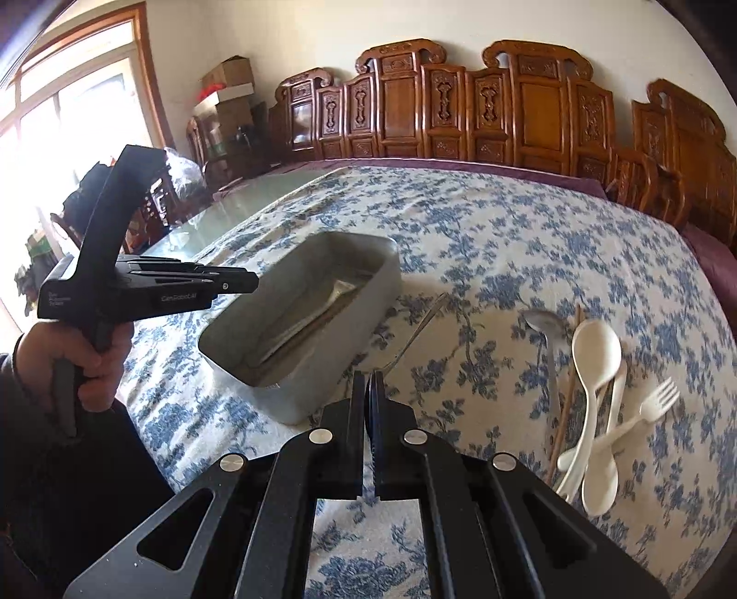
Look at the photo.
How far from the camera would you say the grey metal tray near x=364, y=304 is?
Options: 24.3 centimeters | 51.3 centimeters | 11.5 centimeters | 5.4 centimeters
24.3 centimeters
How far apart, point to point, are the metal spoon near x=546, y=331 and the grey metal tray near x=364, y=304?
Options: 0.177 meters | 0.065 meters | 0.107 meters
0.177 meters
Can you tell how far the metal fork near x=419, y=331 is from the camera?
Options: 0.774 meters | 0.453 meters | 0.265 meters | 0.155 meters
0.265 meters
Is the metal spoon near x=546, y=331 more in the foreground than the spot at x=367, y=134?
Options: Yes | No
Yes
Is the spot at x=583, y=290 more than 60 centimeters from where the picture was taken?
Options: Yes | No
No
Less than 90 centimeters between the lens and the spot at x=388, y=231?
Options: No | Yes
Yes
